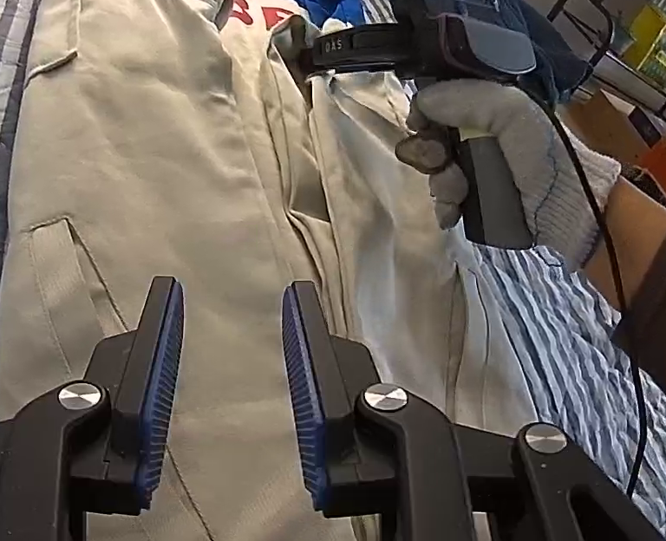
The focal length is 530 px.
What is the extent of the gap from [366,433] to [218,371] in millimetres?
152

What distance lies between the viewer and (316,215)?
1.022 feet

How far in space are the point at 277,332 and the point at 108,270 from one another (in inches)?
3.25

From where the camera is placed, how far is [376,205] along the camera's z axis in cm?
32.5

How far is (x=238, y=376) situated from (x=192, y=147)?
0.421 feet

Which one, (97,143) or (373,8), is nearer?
(97,143)

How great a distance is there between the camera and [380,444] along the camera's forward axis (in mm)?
83

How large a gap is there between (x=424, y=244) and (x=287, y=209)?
9.5 centimetres

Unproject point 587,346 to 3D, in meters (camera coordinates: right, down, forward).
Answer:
(0.215, 0.072, 0.411)

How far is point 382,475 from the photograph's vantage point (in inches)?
3.05

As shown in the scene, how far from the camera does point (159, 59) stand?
0.964 ft

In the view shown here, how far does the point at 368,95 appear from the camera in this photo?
1.137 feet

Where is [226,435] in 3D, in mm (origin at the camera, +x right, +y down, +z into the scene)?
(-41, 70, 212)

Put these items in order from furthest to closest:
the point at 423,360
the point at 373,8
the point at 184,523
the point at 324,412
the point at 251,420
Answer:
the point at 373,8 > the point at 423,360 > the point at 251,420 > the point at 184,523 > the point at 324,412

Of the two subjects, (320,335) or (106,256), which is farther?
(106,256)

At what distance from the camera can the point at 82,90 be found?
10.06 inches

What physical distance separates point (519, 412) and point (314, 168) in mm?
207

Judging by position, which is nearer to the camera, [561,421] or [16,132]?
[16,132]

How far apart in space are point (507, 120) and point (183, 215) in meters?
0.174

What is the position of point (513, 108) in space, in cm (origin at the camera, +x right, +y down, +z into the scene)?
(9.7, -7.9, 26.0)

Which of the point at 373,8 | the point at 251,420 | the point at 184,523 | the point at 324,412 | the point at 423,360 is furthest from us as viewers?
the point at 373,8

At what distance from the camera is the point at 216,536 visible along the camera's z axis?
182 mm

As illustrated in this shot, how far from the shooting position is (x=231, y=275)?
25.4cm
